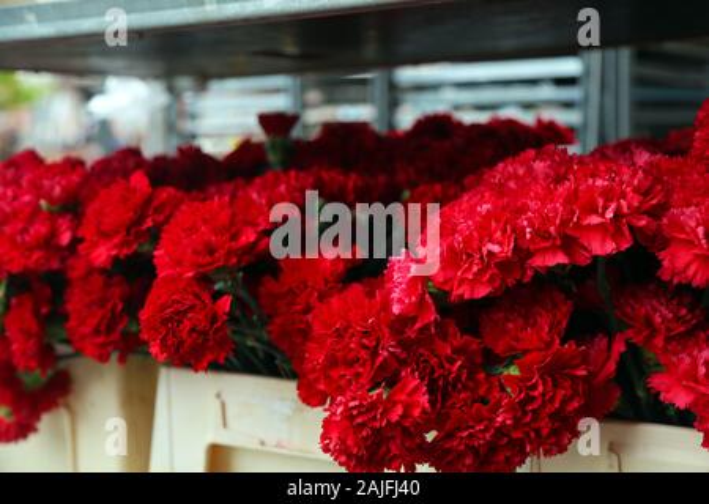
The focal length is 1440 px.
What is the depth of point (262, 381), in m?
0.981
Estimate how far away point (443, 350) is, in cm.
83.3
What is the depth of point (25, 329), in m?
1.060
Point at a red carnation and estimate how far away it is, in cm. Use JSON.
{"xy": [347, 345], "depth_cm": 83.7}
